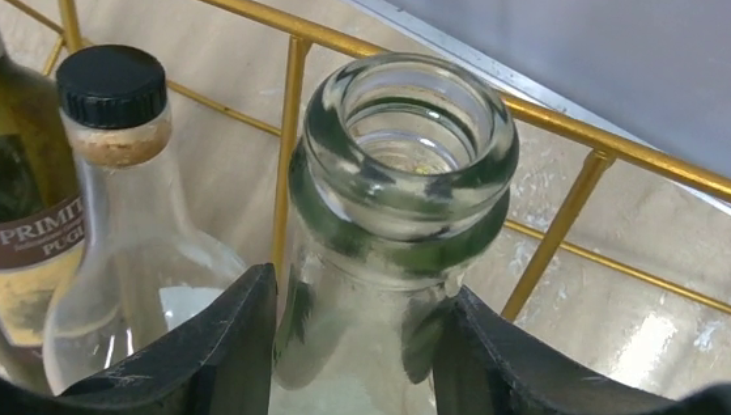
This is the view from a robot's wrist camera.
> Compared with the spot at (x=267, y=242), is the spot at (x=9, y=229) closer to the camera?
Yes.
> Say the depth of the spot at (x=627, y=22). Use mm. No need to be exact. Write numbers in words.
Two hundred sixty-seven millimetres.
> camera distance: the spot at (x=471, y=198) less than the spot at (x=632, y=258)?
Yes.
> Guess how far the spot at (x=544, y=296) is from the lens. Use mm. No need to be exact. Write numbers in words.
Three hundred thirty millimetres.
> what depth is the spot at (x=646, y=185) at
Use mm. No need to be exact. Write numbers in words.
Three hundred twenty-eight millimetres.
